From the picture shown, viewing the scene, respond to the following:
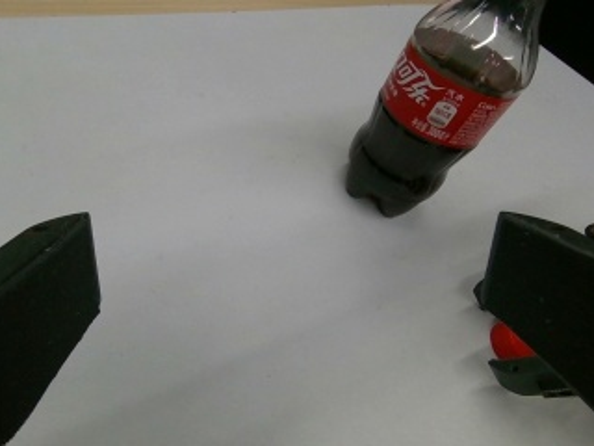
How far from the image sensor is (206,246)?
215 mm

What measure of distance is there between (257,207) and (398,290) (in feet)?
0.314

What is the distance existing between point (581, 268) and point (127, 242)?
0.614ft

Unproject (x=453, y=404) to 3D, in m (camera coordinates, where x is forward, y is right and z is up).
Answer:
(0.207, 0.078, -0.091)

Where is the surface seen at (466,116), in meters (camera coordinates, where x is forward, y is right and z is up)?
(0.204, 0.083, 0.052)

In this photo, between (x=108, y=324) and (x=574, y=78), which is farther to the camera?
(x=574, y=78)

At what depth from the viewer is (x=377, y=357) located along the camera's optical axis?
209mm

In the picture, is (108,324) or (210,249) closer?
(108,324)

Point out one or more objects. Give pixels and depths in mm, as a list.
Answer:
- bottle (427,103): 206 mm

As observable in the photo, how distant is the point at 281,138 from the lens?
286mm

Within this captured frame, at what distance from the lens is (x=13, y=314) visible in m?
0.062

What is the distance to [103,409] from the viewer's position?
0.156m

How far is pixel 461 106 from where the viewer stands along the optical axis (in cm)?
20.1

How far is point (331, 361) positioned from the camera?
200 millimetres

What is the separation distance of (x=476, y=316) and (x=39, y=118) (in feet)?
0.940

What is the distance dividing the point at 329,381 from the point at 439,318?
0.080 metres

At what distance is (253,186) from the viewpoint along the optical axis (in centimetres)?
25.1

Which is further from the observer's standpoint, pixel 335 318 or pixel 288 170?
pixel 288 170
